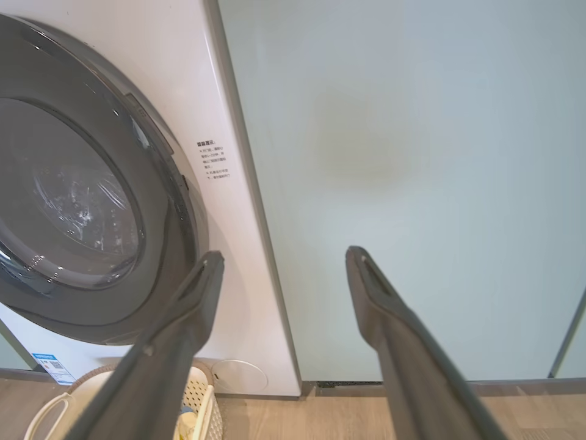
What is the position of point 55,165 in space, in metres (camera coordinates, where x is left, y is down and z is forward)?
(0.335, -0.076, 0.406)

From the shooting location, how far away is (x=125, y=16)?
0.929 ft

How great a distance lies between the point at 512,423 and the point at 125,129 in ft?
2.491

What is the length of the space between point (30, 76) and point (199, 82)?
0.623ft

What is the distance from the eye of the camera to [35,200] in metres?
0.449

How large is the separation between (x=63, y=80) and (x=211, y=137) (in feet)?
0.530

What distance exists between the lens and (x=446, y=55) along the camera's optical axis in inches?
10.91

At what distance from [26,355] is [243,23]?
0.865 metres

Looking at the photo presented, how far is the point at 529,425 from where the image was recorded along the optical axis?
50.8 cm

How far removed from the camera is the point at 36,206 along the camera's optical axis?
455 millimetres

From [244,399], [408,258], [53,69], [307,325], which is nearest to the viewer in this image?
[53,69]

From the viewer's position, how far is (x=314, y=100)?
308 millimetres

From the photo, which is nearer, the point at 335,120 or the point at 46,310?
the point at 335,120

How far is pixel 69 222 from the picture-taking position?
460 mm

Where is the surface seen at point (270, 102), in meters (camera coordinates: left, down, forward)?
(0.024, -0.123, 0.313)

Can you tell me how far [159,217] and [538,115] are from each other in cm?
43.7

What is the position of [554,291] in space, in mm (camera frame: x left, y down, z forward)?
(-354, 96, 399)

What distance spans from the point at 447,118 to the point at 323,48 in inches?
5.66

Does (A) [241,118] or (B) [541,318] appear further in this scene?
(B) [541,318]

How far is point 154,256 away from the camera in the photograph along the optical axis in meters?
0.421

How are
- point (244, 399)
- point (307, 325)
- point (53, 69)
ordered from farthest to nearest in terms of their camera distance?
1. point (244, 399)
2. point (307, 325)
3. point (53, 69)

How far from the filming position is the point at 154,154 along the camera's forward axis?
12.58 inches

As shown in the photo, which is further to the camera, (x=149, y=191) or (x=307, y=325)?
(x=307, y=325)
